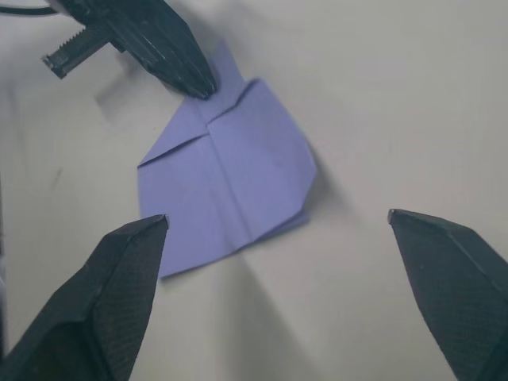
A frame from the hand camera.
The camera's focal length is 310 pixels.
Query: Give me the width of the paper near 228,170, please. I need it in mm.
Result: 91
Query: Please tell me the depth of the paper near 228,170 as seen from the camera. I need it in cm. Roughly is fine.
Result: 16
